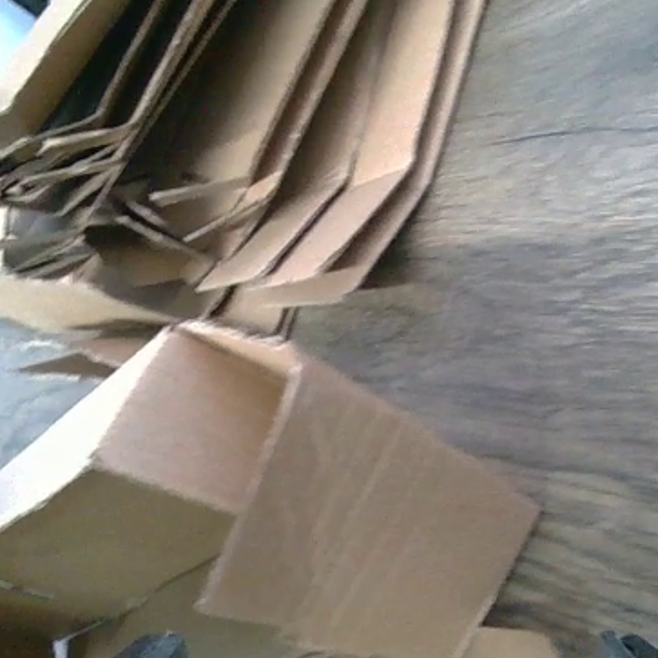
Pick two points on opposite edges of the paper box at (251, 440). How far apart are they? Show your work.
True size ≈ 5.9 cm
Edges: (215, 619), (271, 344)
Apparent size = √((271 − 215)² + (619 − 344)²) = 281 px
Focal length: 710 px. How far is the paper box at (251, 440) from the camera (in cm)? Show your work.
Depth = focal length × true size ÷ apparent size = 710 × 5.9 ÷ 281 = 14.9 cm
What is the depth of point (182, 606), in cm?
29.0
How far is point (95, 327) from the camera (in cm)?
34.0
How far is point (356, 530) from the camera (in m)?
0.153
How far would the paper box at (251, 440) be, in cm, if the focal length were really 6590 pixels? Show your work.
Depth = focal length × true size ÷ apparent size = 6590 × 5.9 ÷ 281 = 138.4 cm
